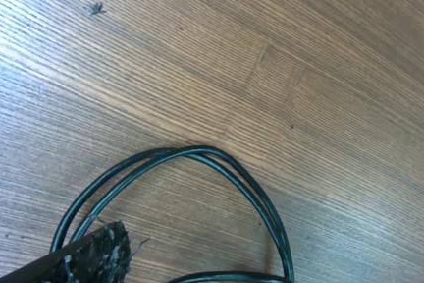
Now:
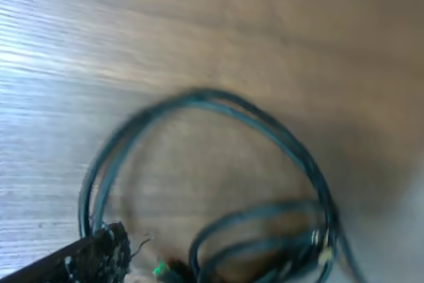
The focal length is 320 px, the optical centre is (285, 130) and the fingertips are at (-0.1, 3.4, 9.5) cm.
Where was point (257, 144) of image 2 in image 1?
[240, 207]
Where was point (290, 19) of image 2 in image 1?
[301, 108]
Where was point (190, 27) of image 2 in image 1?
[215, 89]
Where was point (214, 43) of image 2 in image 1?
[231, 109]
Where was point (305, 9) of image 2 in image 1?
[317, 103]
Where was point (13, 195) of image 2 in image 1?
out of view
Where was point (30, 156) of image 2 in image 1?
[27, 165]
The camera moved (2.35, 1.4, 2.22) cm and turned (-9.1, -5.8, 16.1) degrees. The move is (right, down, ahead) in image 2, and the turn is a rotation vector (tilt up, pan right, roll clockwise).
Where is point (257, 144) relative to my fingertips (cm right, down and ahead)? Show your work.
Match in image 1: (240, 207)
Lens distortion: small
With the camera's turn undone = (240, 207) rotated by (9.1, 5.8, -16.1) degrees = (288, 160)
Parallax in x = 288 - 257 = 31 px
Pixels from centre = 288 - 285 = 3 px
Depth = (focal length · move right - pixels from centre · move ahead) / parallax = (320 · 2.35 - 3 · 2.22) / 31 = (752 - 6.66) / 31 = 745.34 / 31 = 24.0 cm
Right of the camera = (x - centre x) · depth / focal length = (257 - 285) · 24.0 / 320 = -2.1 cm
Down from the camera = (y - centre y) · depth / focal length = (144 - 130) · 24.0 / 320 = 1.1 cm
Offset = (right, down, depth) - fingertips = (-2.1, 1.1, 24.0) - (-0.1, 3.4, 9.5) = (-2.0, -2.3, 14.5) cm
Is that point where the fingertips would close? no
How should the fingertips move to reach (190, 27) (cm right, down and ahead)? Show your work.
Match in image 1: (215, 89)
Lens distortion: small
With the camera's turn undone = (215, 89) rotated by (9.1, 5.8, -16.1) degrees = (231, 55)
Parallax in x = 231 - 190 = 41 px
Pixels from centre = 231 - 285 = -54 px
Depth = (focal length · move right - pixels from centre · move ahead) / parallax = (320 · 2.35 - (-54) · 2.22) / 41 = (752 - (-119.88)) / 41 = 871.88 / 41 = 21.3 cm
Right of the camera = (x - centre x) · depth / focal length = (190 - 285) · 21.3 / 320 = -6.3 cm
Down from the camera = (y - centre y) · depth / focal length = (27 - 130) · 21.3 / 320 = -6.9 cm
Offset = (right, down, depth) - fingertips = (-6.3, -6.9, 21.3) - (-0.1, 3.4, 9.5) = (-6.2, -10.3, 11.8) cm
Is that point where the fingertips would close? no
